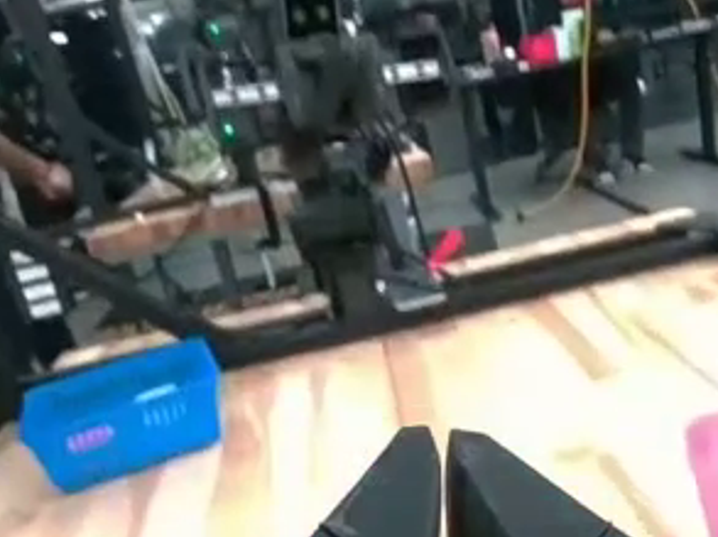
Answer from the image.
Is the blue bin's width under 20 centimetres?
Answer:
Yes.
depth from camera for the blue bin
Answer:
Approx. 59.0 centimetres.
